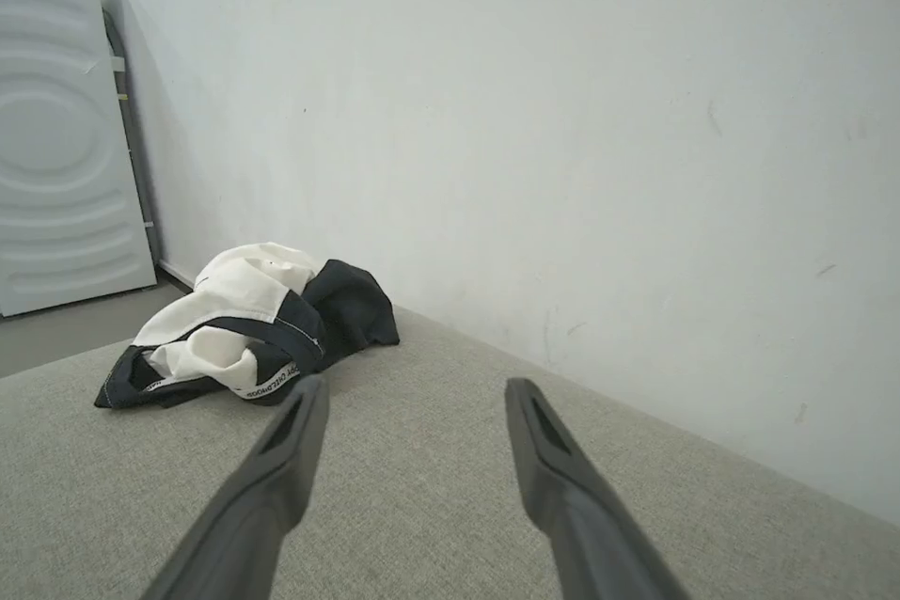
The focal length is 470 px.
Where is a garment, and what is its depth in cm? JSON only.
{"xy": [276, 317], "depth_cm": 34.4}
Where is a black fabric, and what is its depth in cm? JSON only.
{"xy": [335, 301], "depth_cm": 40.9}
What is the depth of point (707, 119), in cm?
38.3
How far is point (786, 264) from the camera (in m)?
0.372
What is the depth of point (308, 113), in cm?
77.2
